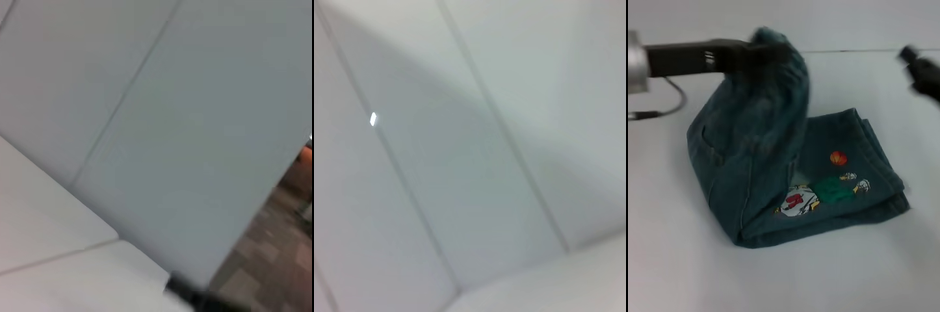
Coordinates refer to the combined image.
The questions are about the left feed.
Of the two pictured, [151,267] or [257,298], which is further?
[257,298]

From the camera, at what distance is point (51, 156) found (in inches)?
36.98

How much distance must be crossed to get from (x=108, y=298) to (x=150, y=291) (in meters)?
0.111

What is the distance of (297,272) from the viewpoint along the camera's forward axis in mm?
3705

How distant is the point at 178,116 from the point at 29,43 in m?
0.413

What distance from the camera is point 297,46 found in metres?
0.747

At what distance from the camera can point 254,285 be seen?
2818mm

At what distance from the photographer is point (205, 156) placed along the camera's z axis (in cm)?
80.6

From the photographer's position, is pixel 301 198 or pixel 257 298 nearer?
pixel 257 298

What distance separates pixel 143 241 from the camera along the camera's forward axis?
0.854 m

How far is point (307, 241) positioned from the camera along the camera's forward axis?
5252 mm

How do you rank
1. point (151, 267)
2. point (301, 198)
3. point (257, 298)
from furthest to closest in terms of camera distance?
point (301, 198), point (257, 298), point (151, 267)

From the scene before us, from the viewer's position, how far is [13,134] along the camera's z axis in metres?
0.977

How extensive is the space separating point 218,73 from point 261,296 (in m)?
2.282

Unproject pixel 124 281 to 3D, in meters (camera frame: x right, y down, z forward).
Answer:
(-0.053, 0.213, 0.673)

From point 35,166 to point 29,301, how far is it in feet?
1.564

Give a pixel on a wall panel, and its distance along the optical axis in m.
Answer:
[187,129], 0.820 m

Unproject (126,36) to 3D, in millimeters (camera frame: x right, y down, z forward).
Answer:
(-63, -262, 870)
